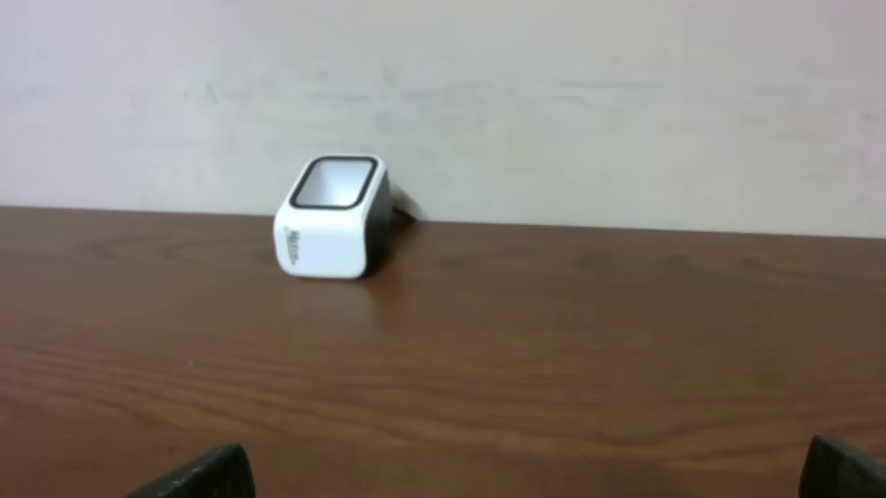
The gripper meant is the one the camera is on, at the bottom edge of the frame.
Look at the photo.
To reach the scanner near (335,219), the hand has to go left.
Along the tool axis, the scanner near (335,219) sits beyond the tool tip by 38.6 centimetres.
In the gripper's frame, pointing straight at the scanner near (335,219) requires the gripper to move down.
